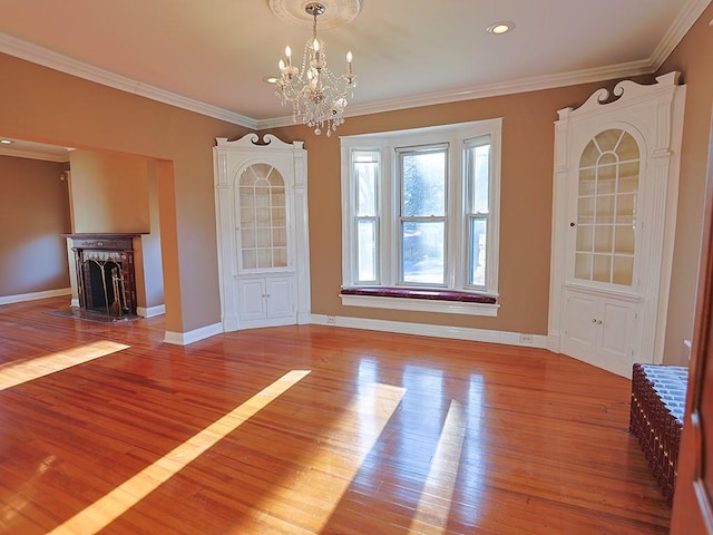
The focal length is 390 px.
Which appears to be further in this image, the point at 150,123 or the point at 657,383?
the point at 150,123

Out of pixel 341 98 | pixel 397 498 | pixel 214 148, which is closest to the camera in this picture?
pixel 397 498

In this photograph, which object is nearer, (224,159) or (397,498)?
(397,498)

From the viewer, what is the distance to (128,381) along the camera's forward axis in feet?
11.6

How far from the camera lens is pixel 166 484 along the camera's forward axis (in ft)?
6.97

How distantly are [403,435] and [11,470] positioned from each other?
2343 millimetres

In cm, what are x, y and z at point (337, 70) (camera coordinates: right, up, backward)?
(-18, 186, -365)

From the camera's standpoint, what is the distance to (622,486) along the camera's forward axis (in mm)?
2055

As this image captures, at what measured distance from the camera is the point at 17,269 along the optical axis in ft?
24.1

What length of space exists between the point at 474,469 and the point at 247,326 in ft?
12.2

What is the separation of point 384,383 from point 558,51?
3245 millimetres

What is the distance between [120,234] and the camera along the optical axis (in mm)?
6027

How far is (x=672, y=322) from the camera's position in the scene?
3.05 m

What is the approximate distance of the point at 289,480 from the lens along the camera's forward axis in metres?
2.14

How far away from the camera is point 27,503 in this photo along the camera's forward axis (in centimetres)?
198

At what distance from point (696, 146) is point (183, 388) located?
14.6ft

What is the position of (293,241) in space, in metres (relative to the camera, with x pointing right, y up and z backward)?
(-0.86, 0.36, -5.28)

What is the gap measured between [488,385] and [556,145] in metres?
2.51

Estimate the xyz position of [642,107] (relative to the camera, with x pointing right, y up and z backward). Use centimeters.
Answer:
(243, 136, -329)

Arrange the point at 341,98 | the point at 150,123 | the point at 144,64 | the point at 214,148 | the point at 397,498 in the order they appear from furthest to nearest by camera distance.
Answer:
the point at 214,148 > the point at 150,123 > the point at 144,64 > the point at 341,98 > the point at 397,498

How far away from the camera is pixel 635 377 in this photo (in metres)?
2.46

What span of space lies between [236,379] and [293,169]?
9.41 ft

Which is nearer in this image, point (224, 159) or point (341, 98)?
point (341, 98)
